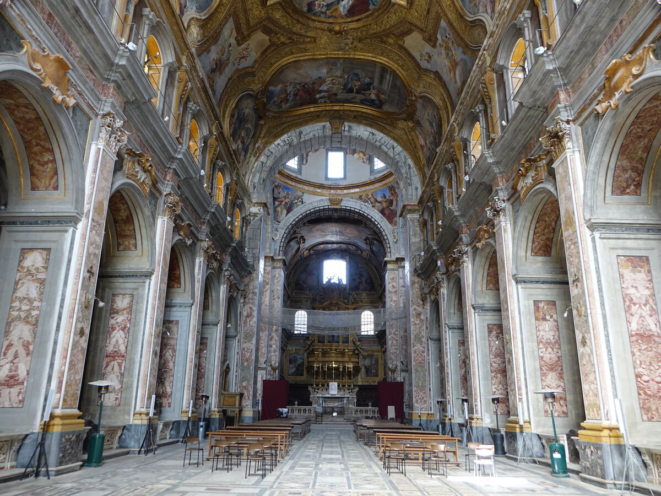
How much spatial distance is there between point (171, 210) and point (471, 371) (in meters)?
10.4

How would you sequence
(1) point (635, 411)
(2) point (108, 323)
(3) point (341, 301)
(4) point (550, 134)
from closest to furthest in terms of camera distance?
(1) point (635, 411)
(4) point (550, 134)
(2) point (108, 323)
(3) point (341, 301)

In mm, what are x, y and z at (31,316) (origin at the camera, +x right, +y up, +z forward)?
(-5274, -1210, 8859)

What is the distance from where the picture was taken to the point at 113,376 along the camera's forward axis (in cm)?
1255

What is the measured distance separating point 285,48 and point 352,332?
61.5ft

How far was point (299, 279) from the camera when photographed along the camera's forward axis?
4750 cm

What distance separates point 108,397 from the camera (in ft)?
41.0

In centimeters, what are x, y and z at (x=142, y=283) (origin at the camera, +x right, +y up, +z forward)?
(-494, -93, 1320)

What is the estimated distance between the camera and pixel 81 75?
30.9 ft

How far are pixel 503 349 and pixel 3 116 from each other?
14.3 meters

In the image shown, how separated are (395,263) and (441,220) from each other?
12.3 metres

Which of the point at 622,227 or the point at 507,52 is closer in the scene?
the point at 622,227

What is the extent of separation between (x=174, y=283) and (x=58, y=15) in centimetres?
969

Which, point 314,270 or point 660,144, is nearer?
point 660,144

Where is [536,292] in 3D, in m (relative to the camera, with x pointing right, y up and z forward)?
(5.20, -1.14, 12.70)

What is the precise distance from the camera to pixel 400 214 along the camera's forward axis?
27.4 metres

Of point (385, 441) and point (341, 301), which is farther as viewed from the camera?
point (341, 301)

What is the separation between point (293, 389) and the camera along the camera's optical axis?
42.2m

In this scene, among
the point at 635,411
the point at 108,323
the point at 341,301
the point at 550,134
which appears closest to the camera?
the point at 635,411

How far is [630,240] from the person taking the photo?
30.0ft

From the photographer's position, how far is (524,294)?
12664 mm

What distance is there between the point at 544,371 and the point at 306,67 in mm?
15788

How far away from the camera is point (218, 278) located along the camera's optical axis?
20.2 metres
